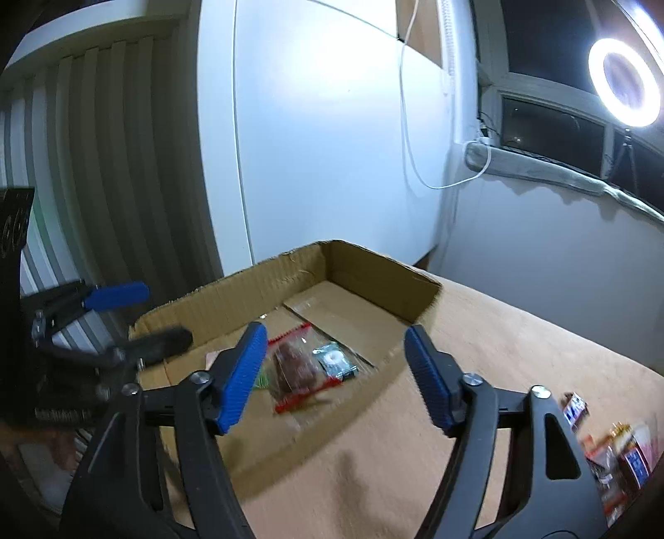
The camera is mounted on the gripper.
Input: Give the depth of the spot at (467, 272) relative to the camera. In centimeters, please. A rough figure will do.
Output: That's 73 cm.
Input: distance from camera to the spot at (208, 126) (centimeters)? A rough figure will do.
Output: Maybe 18 cm.
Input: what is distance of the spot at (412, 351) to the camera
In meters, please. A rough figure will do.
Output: I'd say 0.10 m.
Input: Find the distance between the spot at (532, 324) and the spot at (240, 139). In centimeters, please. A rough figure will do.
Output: Best guess: 40 cm.
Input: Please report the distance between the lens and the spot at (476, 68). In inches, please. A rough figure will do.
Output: About 25 in from the camera.
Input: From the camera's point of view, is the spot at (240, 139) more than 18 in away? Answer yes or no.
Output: no
